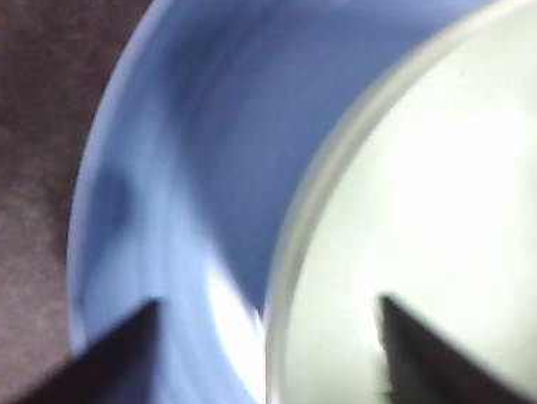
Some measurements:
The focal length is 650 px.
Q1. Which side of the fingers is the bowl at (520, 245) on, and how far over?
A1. Right by 6 centimetres

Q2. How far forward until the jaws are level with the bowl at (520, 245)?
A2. 4 centimetres

